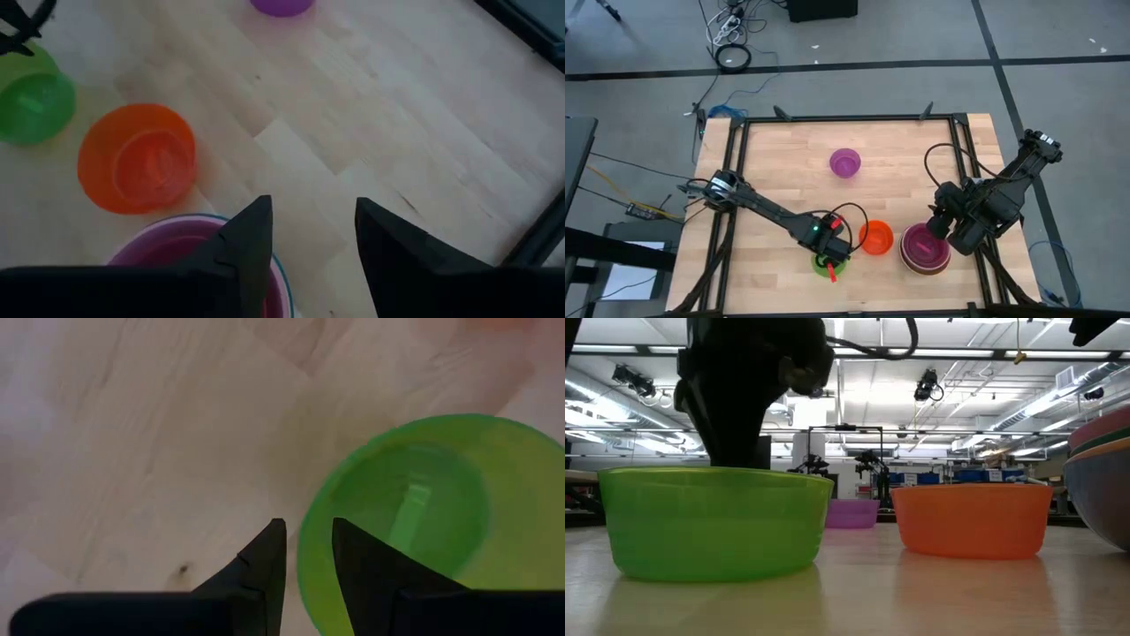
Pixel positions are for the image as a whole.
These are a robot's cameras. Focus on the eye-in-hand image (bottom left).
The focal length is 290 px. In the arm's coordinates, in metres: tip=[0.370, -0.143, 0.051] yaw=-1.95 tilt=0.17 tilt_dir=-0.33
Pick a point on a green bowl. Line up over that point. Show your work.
Green bowl: pixel (415, 502)
Where the gripper would land: (304, 498)
Error right in the picture ≈ 0.060 m
Error up in the picture ≈ -0.001 m
Picture right, in the arm's axes = (cos(yaw), sin(yaw)) = (cos(-1.95), sin(-1.95)) = (-0.370, -0.929)
Picture up, in the arm's axes = (-sin(yaw), cos(yaw)) = (0.929, -0.370)
Move = error right × picture right + error up × picture up = 0.060 × (-0.370, -0.929) + (-0.001) × (0.929, -0.370) = (-0.023, -0.055) m
Goal = tip + move = (0.370, -0.143) + (-0.023, -0.055) = (0.347, -0.198) m
Length of the move = √((-0.023)² + (-0.055)²) = 0.060 m
Lined up to begin with (within 0.02 m)? 0.060 ≥ 0.02, so no
